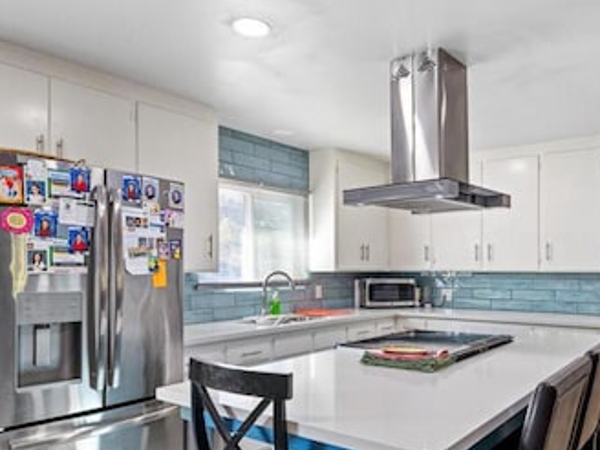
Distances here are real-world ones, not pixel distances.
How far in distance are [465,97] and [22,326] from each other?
2.26 meters

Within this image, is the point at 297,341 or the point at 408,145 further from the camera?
the point at 297,341

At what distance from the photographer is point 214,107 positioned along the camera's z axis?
371 cm

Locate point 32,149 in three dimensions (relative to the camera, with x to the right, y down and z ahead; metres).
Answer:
(-1.25, -0.35, 2.88)

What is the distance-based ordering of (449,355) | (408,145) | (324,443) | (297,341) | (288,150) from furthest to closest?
(288,150), (297,341), (408,145), (449,355), (324,443)

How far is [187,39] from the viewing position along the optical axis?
2670mm

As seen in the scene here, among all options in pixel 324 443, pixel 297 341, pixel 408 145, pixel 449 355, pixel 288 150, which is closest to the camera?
pixel 324 443

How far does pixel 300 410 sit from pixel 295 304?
3020 mm

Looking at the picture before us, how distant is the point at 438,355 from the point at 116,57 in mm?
2181

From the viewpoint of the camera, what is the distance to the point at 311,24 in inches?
94.9

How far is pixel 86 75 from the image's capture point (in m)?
3.11

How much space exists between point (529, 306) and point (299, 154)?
2.47m

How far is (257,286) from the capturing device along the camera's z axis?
4308 mm

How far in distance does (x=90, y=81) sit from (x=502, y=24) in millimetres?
2144

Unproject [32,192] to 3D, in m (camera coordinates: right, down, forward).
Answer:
(-1.04, -0.11, 2.38)

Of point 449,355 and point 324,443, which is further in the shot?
point 449,355

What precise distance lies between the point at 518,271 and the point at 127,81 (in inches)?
128

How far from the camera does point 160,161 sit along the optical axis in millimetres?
3406

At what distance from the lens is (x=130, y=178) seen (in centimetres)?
266

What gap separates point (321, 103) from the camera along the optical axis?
3494 mm

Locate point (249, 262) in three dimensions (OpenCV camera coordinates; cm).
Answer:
(-37, 31, 434)

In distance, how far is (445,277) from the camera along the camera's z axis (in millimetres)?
4995

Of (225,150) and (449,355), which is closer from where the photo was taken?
(449,355)
